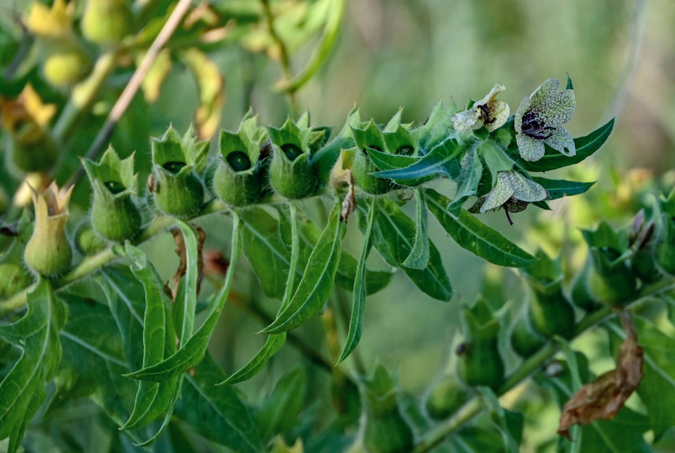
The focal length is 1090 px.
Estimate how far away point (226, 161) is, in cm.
25.5
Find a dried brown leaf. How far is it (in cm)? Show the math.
Pixel: (606, 385)
Endpoints: (567, 437), (636, 332)
Span in pixels = √((636 − 567)² + (437 − 332)²) = 126 px
Real span ≈ 3.4 cm
Distance from the camera = focal length × real span / span in pixels = 1090 × 3.4 / 126 = 29.4 cm
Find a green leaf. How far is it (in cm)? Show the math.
Pixel: (152, 344)
Endpoints: (141, 251), (153, 420)
Span in pixels = √((153 − 141)² + (420 − 251)²) = 169 px
Real span ≈ 4.1 cm
Distance from the camera = focal length × real span / span in pixels = 1090 × 4.1 / 169 = 26.4 cm
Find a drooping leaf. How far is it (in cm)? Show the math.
Pixel: (200, 334)
Endpoints: (163, 381), (238, 217)
Span in pixels = √((238 − 163)² + (381 − 217)²) = 180 px
Real span ≈ 4.1 cm
Distance from the camera = focal length × real span / span in pixels = 1090 × 4.1 / 180 = 24.8 cm
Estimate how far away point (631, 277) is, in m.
0.303
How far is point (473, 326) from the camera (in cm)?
32.5
